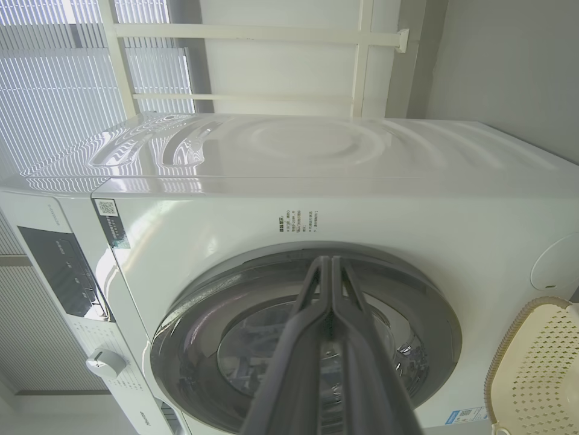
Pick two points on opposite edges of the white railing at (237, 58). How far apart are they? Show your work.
True size ≈ 93.9 cm
Edges: (110, 58), (367, 58)
Size in pixels = 367 − 110 = 257 px
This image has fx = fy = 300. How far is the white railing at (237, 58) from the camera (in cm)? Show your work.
Distance from the camera = focal length × true size / size in pixels = 300 × 93.9 / 257 = 109.6 cm
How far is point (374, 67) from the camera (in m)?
1.17
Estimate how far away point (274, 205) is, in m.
0.36
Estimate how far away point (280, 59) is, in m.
1.14
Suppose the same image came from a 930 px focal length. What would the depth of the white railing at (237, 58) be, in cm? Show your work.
Distance from the camera = focal length × true size / size in pixels = 930 × 93.9 / 257 = 339.8 cm
